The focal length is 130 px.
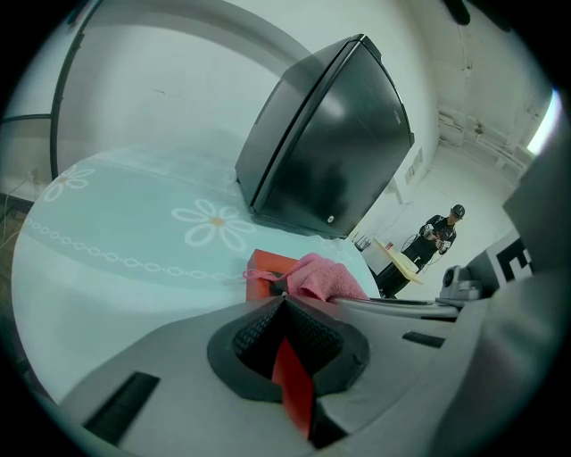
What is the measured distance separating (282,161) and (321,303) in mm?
228

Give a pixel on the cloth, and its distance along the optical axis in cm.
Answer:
(322,277), 11.8 cm

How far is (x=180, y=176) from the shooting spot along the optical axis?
29.2 cm

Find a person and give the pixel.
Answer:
[439,235]

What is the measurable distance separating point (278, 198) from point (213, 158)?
53.0 centimetres

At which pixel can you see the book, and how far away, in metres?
[265,263], 0.165 metres

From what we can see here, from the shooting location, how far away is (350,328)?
56mm

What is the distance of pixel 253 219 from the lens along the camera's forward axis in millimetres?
312

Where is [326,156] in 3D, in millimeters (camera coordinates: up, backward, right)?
(146, -245, 83)

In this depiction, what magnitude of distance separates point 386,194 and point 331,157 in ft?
6.781

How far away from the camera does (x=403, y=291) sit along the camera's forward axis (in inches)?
70.77

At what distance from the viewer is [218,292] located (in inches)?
5.44

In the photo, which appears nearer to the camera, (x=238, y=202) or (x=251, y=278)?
(x=251, y=278)

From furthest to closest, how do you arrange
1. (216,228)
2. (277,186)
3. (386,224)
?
1. (386,224)
2. (277,186)
3. (216,228)

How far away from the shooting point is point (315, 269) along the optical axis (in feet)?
0.420

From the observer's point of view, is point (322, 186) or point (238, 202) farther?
point (238, 202)

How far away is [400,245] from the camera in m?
2.061

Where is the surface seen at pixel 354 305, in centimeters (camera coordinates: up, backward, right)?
(-5.8, -8.7, 5.3)

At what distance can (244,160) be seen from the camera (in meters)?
0.421

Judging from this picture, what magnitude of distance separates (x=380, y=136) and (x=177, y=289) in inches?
18.78
